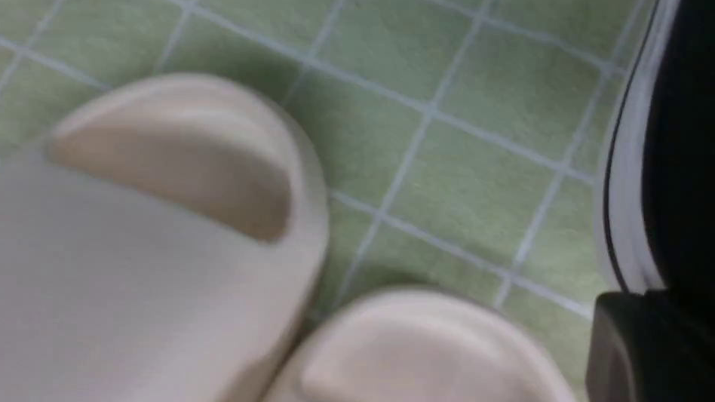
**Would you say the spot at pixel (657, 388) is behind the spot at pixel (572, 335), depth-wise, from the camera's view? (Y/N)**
N

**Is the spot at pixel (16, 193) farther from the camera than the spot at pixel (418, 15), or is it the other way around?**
the spot at pixel (418, 15)

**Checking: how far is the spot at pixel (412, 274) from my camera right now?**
22.7 cm

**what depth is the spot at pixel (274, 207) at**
21.7 cm

